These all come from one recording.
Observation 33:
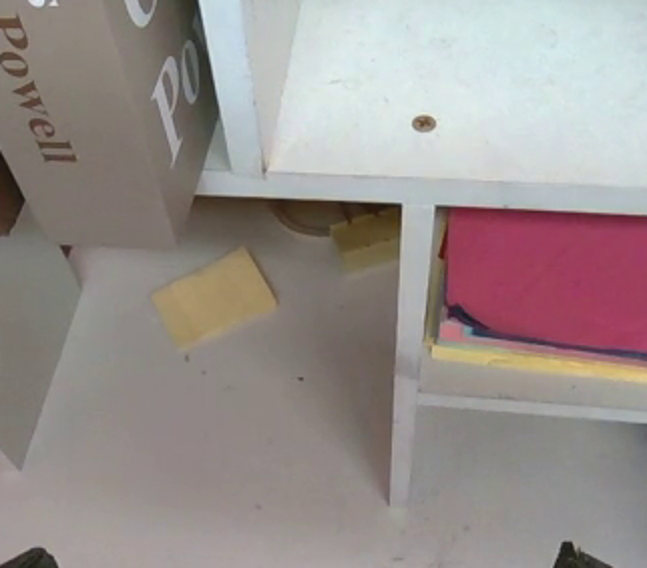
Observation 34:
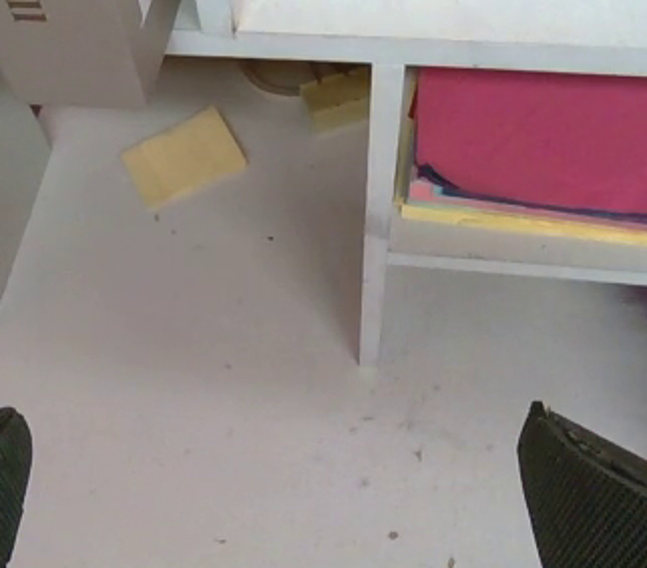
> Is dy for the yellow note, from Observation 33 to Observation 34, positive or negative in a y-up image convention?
positive
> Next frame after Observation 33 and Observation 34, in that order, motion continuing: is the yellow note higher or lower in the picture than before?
higher
